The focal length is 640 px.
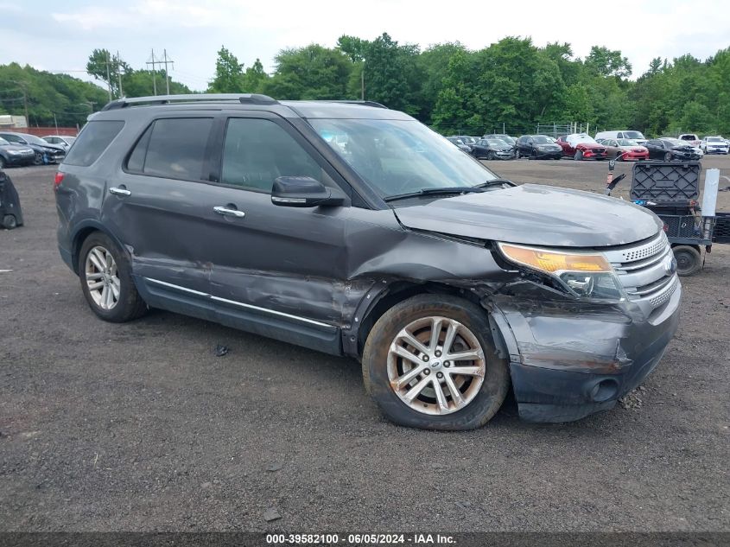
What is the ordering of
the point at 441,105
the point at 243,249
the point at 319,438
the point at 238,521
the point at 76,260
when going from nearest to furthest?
1. the point at 238,521
2. the point at 319,438
3. the point at 243,249
4. the point at 76,260
5. the point at 441,105

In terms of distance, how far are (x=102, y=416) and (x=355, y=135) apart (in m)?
2.41

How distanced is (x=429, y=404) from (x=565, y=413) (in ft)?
2.43

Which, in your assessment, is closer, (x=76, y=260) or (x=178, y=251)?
(x=178, y=251)

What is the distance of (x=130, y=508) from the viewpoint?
9.61 ft

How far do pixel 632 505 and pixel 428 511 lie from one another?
93cm

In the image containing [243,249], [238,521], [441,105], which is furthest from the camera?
[441,105]

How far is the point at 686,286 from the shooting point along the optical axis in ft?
23.6

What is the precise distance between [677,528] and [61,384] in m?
3.75

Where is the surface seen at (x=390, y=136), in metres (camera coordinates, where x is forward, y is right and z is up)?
(4.61, 0.18, 0.98)

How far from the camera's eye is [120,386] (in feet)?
14.1

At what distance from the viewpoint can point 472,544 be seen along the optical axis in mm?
2660

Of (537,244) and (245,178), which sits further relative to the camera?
(245,178)

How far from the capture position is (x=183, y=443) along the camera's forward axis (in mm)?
3527

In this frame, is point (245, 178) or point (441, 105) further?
point (441, 105)

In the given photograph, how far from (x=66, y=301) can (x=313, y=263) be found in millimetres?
3611

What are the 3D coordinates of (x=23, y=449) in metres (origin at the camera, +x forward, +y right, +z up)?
(3.45, -1.83, -0.95)

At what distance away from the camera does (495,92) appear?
69938 millimetres

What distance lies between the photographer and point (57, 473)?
10.6 feet

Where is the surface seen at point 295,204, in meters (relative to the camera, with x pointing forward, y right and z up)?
(3.85, -0.42, 0.41)

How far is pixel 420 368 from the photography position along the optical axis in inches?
143

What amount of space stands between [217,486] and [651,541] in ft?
6.42

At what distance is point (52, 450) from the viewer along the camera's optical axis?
3447 millimetres
